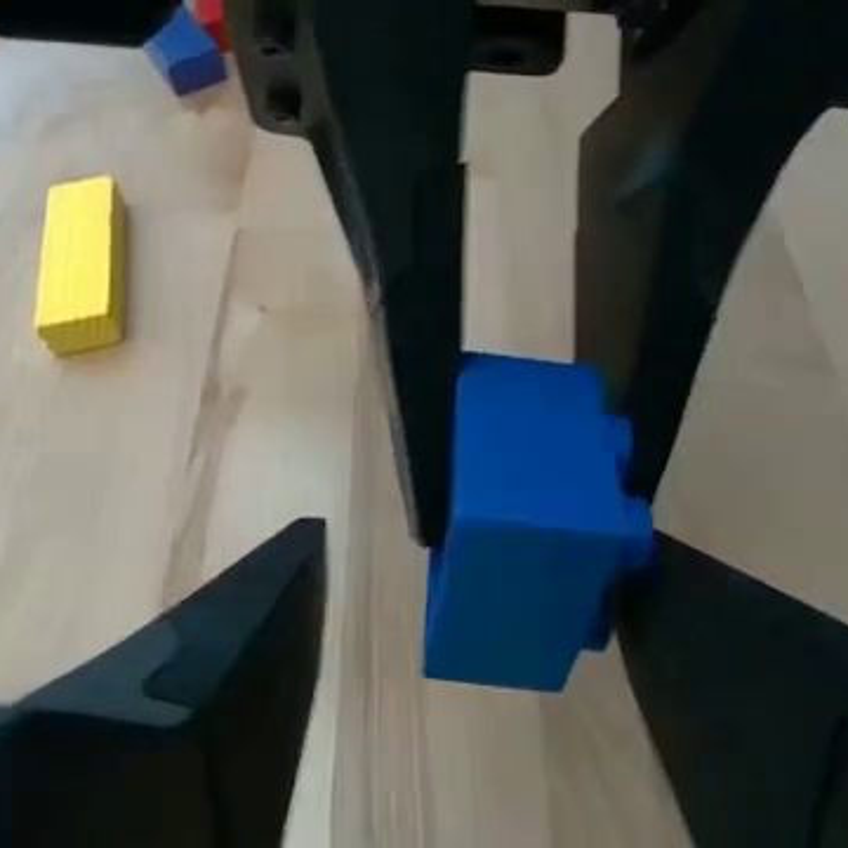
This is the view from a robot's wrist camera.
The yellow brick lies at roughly 0.252 meters from the camera.
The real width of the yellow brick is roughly 0.027 meters.
